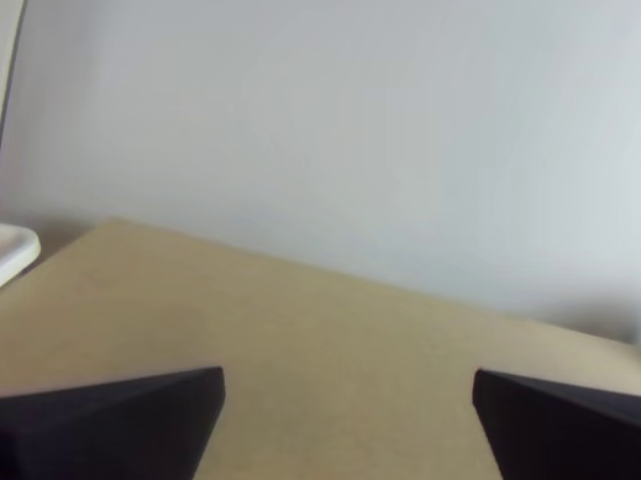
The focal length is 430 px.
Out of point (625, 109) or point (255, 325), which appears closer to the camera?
point (255, 325)

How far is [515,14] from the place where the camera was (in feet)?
1.80

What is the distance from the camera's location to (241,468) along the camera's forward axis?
22.5 cm

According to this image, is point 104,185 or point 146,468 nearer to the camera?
point 146,468

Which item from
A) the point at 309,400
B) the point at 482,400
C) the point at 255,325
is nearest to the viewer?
the point at 482,400

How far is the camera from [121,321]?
1.089 ft

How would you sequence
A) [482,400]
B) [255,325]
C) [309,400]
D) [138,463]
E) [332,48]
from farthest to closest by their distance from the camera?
[332,48] > [255,325] > [309,400] > [482,400] > [138,463]

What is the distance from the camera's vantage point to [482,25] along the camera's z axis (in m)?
0.56

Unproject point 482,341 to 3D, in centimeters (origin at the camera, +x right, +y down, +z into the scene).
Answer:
(19.5, 12.1, 47.8)

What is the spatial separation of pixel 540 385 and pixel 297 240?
605 mm

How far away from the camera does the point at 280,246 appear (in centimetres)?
67.7

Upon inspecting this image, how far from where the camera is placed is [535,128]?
60.8 centimetres

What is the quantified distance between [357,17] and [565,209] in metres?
0.47

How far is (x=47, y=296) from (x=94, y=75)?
0.43 meters

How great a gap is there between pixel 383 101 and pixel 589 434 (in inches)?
23.63

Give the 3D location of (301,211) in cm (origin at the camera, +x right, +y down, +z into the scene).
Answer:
(-2.9, -4.4, 65.9)

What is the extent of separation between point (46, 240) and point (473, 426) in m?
0.76

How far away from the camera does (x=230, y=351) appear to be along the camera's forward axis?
339 mm

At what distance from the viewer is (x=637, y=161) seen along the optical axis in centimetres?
61.3

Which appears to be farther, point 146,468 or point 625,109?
point 625,109

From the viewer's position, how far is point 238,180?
645mm

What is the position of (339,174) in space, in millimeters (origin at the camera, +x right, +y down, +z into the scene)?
(27, -99, 640)

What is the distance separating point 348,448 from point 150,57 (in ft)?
1.98
